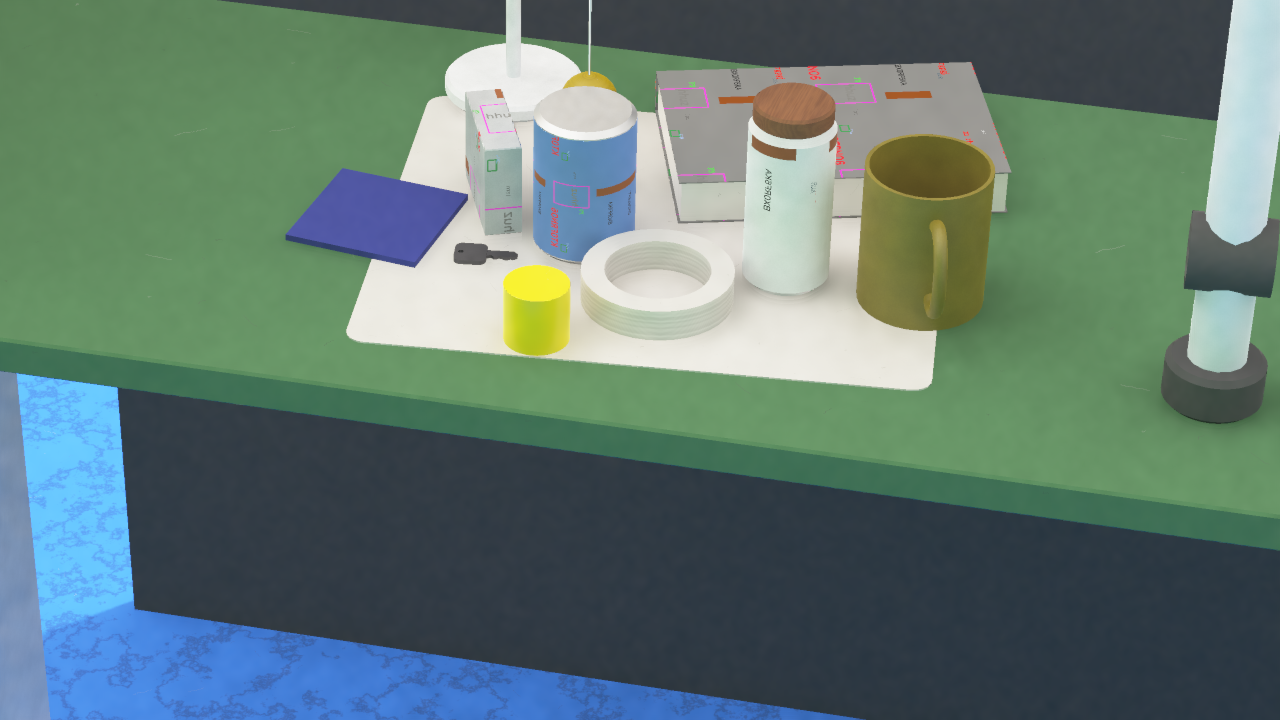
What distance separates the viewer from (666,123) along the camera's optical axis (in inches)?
101.07

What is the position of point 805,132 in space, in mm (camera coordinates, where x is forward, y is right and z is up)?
(2336, 114, 157)

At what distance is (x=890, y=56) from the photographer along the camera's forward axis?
3.01 metres

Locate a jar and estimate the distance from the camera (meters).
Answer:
(789, 189), 2.358 meters

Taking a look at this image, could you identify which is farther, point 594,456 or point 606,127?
point 594,456

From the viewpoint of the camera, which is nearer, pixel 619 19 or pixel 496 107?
pixel 496 107

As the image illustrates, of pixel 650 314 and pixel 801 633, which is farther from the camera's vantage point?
pixel 801 633

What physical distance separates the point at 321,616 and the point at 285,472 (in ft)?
0.59

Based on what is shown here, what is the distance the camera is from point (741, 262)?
8.038 ft

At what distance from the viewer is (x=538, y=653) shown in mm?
3473

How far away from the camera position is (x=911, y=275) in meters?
2.36

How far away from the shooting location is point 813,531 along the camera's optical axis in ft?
10.88

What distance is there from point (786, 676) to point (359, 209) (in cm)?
108.5

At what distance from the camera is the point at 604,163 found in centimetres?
239.4

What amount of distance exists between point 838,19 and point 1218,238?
0.83 metres

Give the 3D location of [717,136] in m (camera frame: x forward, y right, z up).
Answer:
(2.530, 0.058, 0.167)

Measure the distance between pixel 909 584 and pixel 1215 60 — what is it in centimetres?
65.6

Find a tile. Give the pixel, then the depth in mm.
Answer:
(377, 217), 2481 mm

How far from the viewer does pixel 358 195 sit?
8.222 feet
